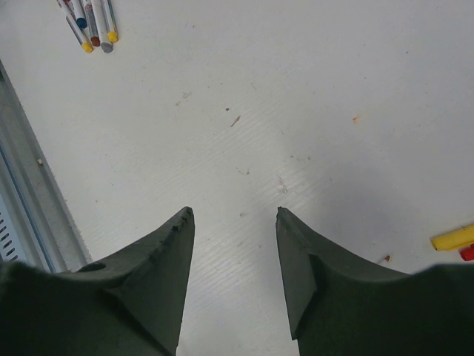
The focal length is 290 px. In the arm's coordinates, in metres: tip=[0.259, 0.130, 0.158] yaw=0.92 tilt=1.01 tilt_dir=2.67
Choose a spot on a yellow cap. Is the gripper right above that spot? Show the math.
Yellow cap: pixel (112, 35)
Going straight down, the gripper lands at: (275, 212)
Offset right in the image ≈ -0.194 m
Offset up in the image ≈ 0.214 m
Image right, in the arm's axes = (cos(yaw), sin(yaw)) = (cos(0.92), sin(0.92)) = (0.606, 0.796)
Image up, in the arm's axes = (-sin(yaw), cos(yaw)) = (-0.796, 0.606)
Move = offset right × image right + offset up × image up = -0.194 × (0.606, 0.796) + 0.214 × (-0.796, 0.606) = (-0.288, -0.025) m
New position = tip + move = (0.259, 0.130) + (-0.288, -0.025) = (-0.029, 0.105) m
Distance to move = √((-0.288)² + (-0.025)²) = 0.289 m
Lined up (within 0.02 m)? 0.289 ≥ 0.02, so no
